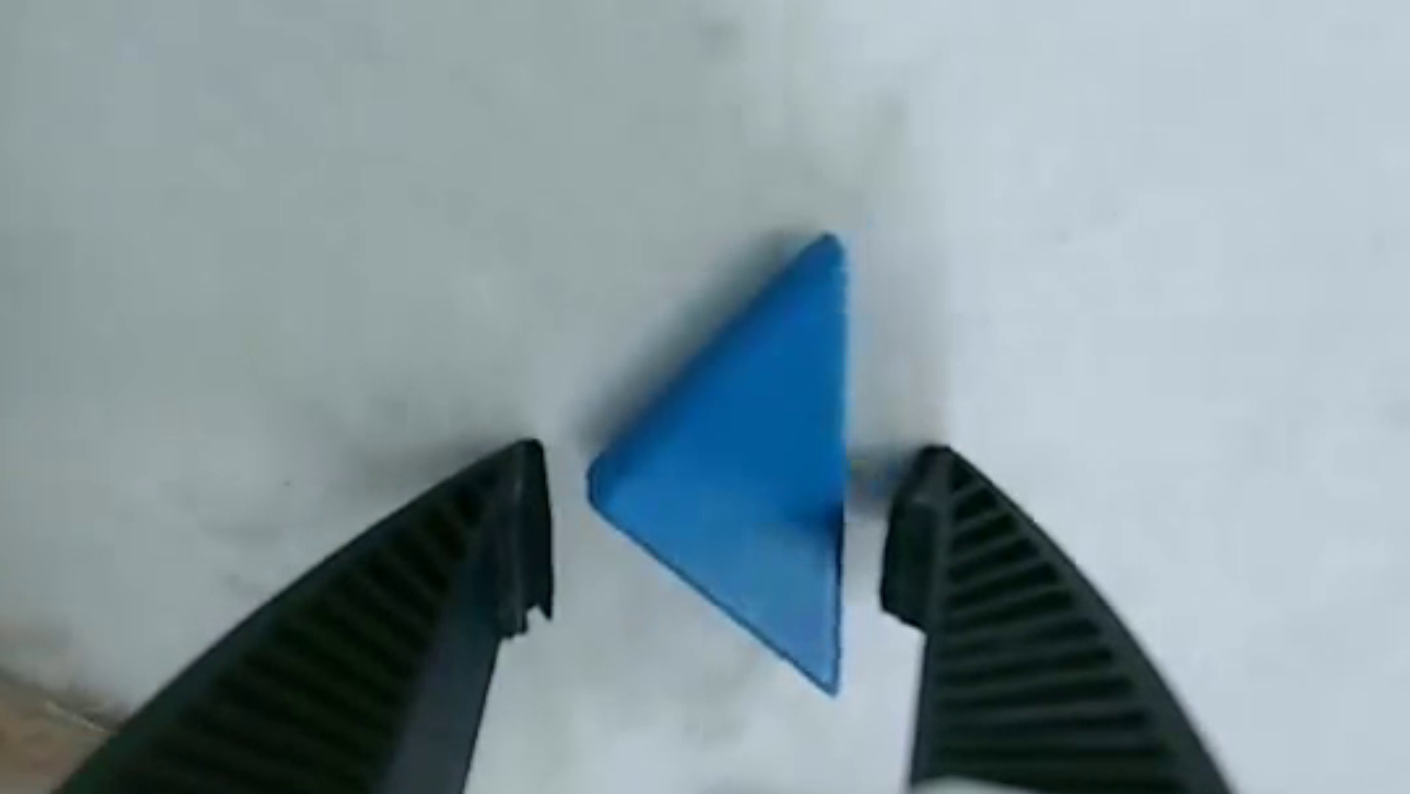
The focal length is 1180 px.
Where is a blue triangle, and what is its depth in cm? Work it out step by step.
Position in the image: (745, 458)
Edges: (591, 466), (847, 466)
Size in pixels = 847 − 591 = 256 px
Actual size ≈ 2.7 cm
Distance = focal length × actual size / size in pixels = 1180 × 2.7 / 256 = 12.4 cm
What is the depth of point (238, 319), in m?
0.126
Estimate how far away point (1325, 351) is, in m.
0.130
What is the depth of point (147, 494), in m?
0.132
